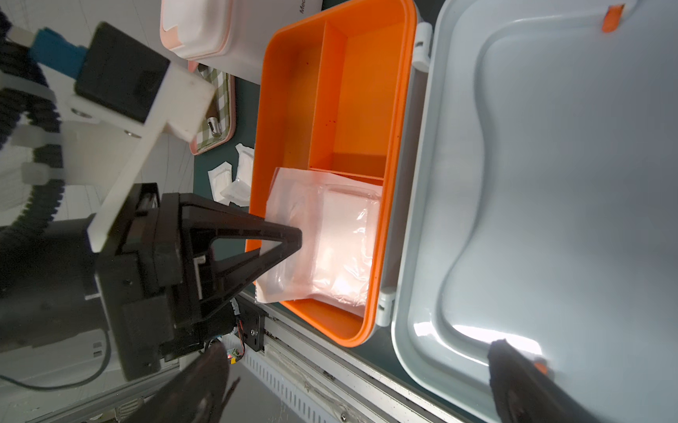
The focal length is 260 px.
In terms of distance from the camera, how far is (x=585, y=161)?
0.13 m

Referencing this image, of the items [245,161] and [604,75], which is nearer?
[604,75]

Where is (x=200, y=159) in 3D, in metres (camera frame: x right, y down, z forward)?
(-0.349, -0.124, 0.690)

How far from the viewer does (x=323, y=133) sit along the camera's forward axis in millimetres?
220

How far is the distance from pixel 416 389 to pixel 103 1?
2.884 feet

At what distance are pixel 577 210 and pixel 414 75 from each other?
11.4cm

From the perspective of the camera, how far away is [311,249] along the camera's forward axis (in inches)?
8.79

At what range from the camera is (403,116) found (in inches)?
6.24

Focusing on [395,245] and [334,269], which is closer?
[395,245]

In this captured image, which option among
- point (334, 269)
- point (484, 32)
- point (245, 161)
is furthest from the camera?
point (245, 161)

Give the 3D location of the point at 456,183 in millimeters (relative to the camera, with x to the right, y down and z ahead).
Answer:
(73, -17, 161)

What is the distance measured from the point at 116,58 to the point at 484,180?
20.5cm

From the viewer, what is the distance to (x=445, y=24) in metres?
0.15

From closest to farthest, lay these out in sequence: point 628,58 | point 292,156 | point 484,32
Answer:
point 628,58 → point 484,32 → point 292,156

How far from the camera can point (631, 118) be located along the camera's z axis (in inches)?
4.65

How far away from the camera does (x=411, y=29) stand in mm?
153

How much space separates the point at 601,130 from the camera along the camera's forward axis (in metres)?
0.12

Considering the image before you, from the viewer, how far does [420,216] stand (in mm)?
168

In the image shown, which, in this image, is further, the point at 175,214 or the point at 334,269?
the point at 334,269

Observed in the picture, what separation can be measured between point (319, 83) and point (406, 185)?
10.9 cm

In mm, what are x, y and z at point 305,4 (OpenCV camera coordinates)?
(-45, -262, 359)

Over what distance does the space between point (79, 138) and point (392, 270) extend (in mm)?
189

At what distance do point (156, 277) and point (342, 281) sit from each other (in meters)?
0.12
